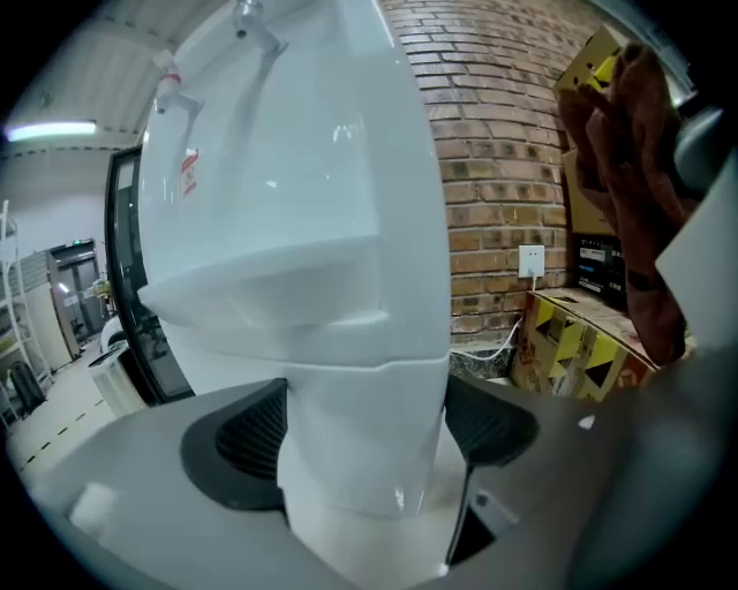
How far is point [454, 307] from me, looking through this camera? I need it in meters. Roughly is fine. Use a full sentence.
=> Measured from the camera, point [454, 307] is 0.46 meters away.
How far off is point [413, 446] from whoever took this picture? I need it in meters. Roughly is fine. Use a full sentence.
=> In camera coordinates, point [413, 446] has a depth of 0.07 meters.
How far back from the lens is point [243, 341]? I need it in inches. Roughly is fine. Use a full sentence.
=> From where the picture was taken, point [243, 341] is about 3 inches away.
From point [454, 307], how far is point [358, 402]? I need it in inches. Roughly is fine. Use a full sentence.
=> A straight line from point [454, 307] to point [358, 402] would be 18 inches long.
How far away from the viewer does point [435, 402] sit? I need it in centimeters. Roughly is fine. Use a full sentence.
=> The depth of point [435, 402] is 6 centimeters.
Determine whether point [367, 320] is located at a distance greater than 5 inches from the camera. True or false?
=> false
